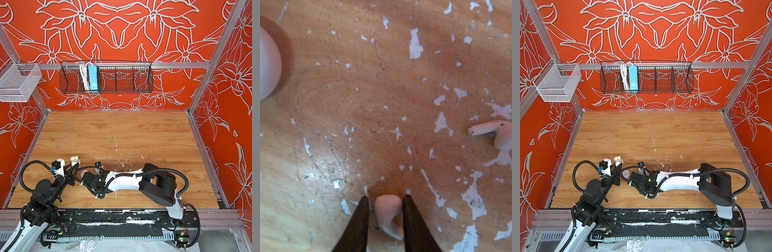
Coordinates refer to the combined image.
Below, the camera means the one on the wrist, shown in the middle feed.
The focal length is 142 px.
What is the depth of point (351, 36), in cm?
9.7
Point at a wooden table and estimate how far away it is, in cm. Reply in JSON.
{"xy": [321, 130], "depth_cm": 9.7}
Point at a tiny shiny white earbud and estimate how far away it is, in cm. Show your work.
Pixel: (387, 215)
Edge pixels: (387, 194), (389, 235)
Span in pixels = sqrt((389 - 387)^2 + (235 - 194)^2) = 41 px
Real span ≈ 2.7 cm
Depth = focal length * real span / span in pixels = 142 * 2.7 / 41 = 9.4 cm
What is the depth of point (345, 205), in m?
0.098
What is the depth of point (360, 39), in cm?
9.7
